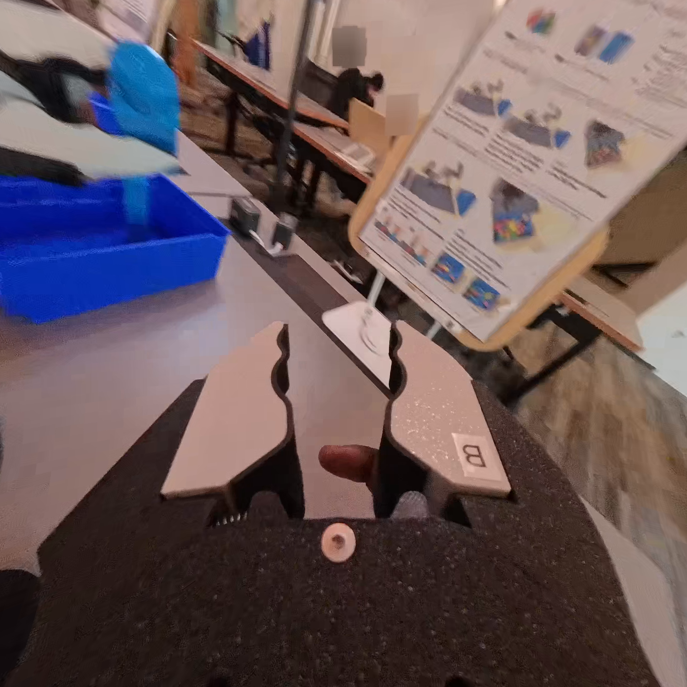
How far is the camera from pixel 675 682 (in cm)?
37.3

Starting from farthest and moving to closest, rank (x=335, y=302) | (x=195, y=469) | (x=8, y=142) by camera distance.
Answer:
(x=335, y=302) > (x=8, y=142) > (x=195, y=469)

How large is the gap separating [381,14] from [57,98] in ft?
19.442

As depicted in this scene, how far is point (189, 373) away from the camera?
402 mm

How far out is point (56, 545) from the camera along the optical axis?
0.784ft

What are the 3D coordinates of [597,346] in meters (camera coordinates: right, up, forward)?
(2.949, -0.035, 3.353)

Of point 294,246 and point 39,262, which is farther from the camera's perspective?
point 294,246

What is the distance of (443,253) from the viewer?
1.496 feet

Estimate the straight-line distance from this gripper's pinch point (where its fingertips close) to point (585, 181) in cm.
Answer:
42.0

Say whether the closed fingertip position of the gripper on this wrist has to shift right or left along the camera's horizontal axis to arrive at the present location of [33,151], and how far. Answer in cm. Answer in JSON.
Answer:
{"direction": "left", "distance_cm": 17.8}

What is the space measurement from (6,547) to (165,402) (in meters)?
0.166

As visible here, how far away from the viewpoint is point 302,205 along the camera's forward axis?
8.463ft

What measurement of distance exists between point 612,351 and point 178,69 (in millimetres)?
6862

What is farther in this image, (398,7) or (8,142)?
(398,7)

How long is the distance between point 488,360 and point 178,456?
7.889 feet

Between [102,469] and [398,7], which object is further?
[398,7]

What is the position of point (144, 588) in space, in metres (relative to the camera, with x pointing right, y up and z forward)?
(-0.031, -0.038, 0.044)

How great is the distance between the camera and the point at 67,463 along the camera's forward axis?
28.7cm

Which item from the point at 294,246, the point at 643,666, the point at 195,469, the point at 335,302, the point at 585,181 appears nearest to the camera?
the point at 643,666

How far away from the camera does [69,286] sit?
0.360 m

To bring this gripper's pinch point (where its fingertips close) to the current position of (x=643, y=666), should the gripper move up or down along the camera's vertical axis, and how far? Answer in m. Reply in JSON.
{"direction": "down", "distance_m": 0.055}

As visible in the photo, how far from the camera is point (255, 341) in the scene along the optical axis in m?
0.110

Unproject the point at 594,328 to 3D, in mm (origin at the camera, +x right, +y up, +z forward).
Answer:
(1190, 72, 1365)

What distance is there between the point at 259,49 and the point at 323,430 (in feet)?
16.000

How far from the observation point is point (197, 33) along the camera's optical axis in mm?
4277

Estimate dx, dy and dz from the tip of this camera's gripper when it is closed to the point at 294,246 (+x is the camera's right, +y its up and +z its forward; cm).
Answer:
(-12.8, 24.7, 61.5)

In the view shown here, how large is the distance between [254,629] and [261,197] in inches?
116.24
